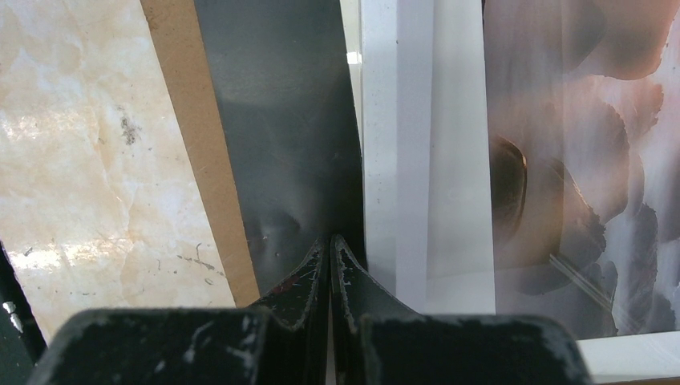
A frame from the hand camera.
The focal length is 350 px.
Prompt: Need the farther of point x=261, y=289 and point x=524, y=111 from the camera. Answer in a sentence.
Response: Between point x=261, y=289 and point x=524, y=111, the more distant from the lens is point x=261, y=289.

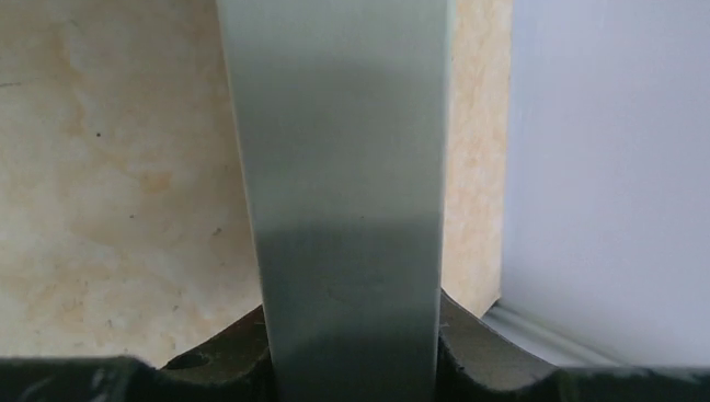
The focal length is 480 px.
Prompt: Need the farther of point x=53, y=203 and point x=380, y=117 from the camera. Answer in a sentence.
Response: Between point x=53, y=203 and point x=380, y=117, the more distant from the lens is point x=53, y=203.

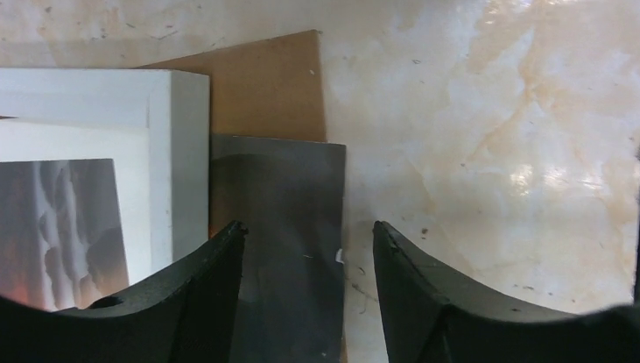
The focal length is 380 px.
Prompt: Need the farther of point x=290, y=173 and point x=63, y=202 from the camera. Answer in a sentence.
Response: Between point x=290, y=173 and point x=63, y=202, the more distant from the lens is point x=63, y=202.

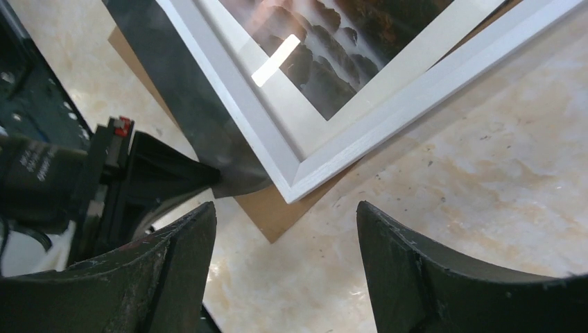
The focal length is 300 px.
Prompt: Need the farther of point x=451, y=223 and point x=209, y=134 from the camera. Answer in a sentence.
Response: Between point x=451, y=223 and point x=209, y=134, the more distant from the lens is point x=209, y=134.

